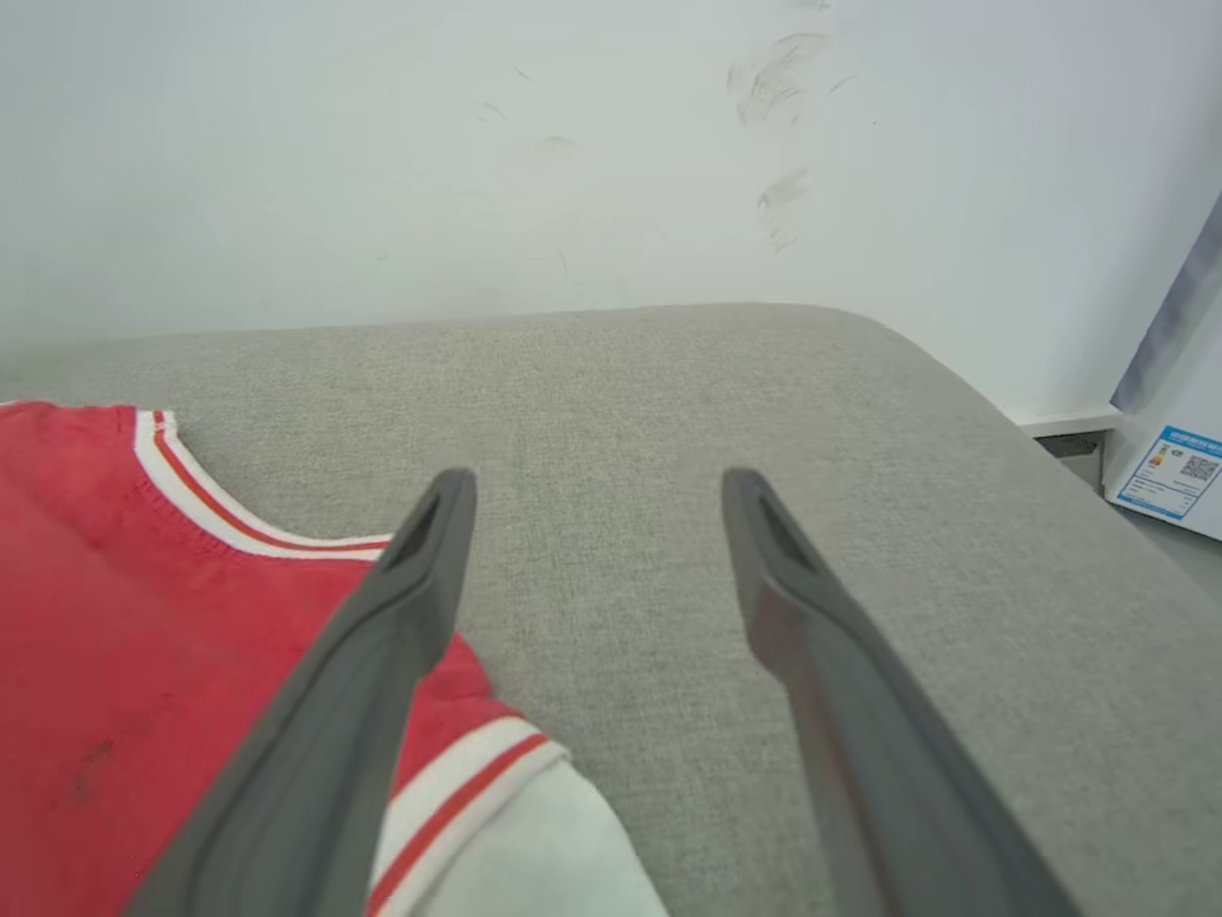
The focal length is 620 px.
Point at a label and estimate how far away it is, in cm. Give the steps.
Location: (1175, 471)
Edge pixels: (1147, 513), (1203, 435)
Apparent span = √((1203 − 1147)² + (513 − 435)²) = 96 px
Actual span ≈ 10.8 cm
Distance = focal length × actual span ÷ apparent span = 620 × 10.8 ÷ 96 = 69.8 cm
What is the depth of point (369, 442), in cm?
27.1
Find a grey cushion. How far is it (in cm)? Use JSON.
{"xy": [735, 420], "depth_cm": 29.5}
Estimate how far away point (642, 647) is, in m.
0.19
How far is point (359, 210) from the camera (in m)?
0.53
